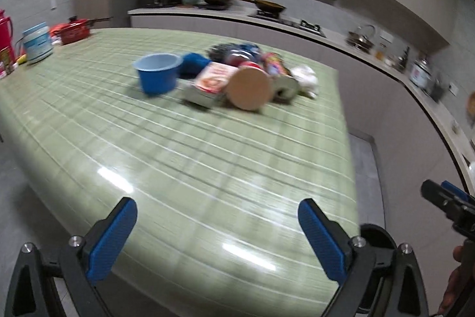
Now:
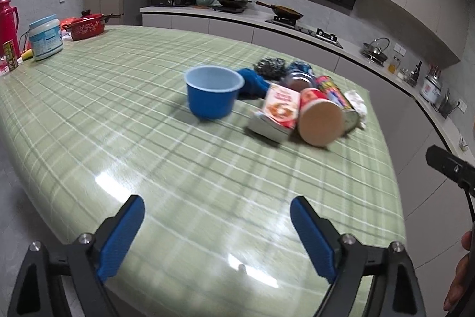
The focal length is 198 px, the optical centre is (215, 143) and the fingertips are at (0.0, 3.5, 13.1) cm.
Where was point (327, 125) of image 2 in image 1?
[253, 89]
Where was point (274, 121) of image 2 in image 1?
[200, 89]
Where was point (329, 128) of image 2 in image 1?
[256, 92]
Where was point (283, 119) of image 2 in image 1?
[212, 88]
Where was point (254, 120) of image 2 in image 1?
[186, 91]
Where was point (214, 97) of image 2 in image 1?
[154, 76]
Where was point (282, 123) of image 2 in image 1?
[209, 90]
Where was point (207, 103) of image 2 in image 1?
[150, 81]
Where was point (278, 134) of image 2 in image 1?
[205, 99]
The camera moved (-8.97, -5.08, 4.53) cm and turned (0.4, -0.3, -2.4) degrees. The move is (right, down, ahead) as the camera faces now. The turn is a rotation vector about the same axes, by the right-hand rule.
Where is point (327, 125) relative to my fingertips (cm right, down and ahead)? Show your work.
Match in image 1: (253, 89)
Lens distortion: too large to triangulate
Estimated depth ≈ 23.8 cm
Right of the camera ≈ 15.2 cm
Down from the camera ≈ -2.4 cm
From the fingertips = (right, down, depth) - fingertips = (15.2, -2.4, 23.8) - (0.0, 3.5, 13.1) = (15.2, -5.9, 10.7) cm
Would the fingertips close on that exact spot? no
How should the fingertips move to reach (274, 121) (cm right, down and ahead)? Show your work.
Match in image 1: (200, 89)
Lens distortion: small
With the camera's turn undone = (200, 89) rotated by (-0.4, 0.3, 2.4) degrees = (203, 90)
Disparity in x = 203 - 274 = -71 px
Pixels from centre = 203 - 215 = -12 px
Depth = (focal length · move right - pixels from centre · move ahead) / disparity = (198 · (-8.97) - (-12) · 4.53) / (-71) = (-1776.06 - (-54.36)) / (-71) = -1721.7 / (-71) = 24.2 cm
Right of the camera ≈ 7.4 cm
Down from the camera ≈ -2.8 cm
From the fingertips = (right, down, depth) - fingertips = (7.4, -2.8, 24.2) - (0.0, 3.5, 13.1) = (7.4, -6.3, 11.1) cm
Would the fingertips close on that exact spot? no
